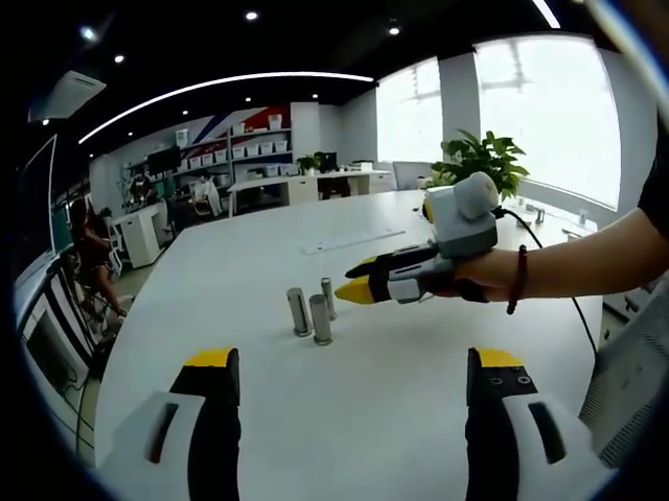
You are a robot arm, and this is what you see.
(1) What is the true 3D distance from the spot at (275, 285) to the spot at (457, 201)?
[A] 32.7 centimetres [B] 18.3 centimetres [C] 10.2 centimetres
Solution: A
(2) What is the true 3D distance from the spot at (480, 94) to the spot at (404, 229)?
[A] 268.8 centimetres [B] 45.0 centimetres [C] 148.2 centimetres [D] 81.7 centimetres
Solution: A
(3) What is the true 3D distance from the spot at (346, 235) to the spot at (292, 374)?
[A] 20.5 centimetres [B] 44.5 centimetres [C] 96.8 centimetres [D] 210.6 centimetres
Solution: B
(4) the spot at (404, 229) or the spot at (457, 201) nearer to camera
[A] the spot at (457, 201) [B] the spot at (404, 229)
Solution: A
